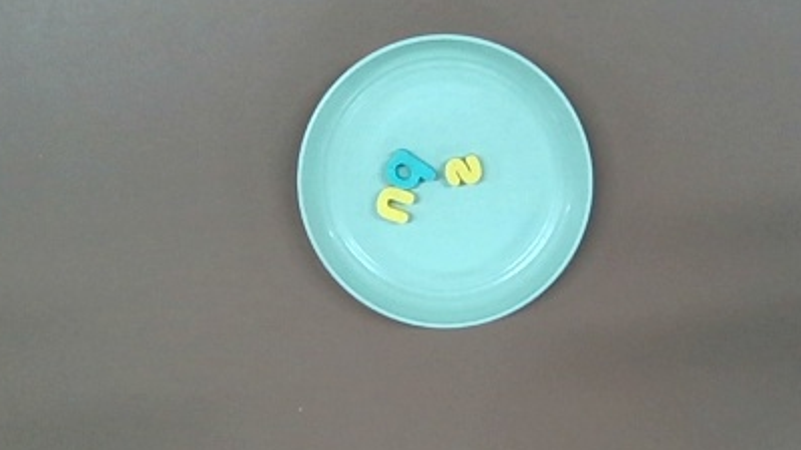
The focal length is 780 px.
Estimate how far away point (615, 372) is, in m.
0.583
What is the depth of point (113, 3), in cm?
51.4
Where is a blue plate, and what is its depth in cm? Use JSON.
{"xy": [484, 248], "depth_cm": 55.3}
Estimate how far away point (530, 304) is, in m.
0.569
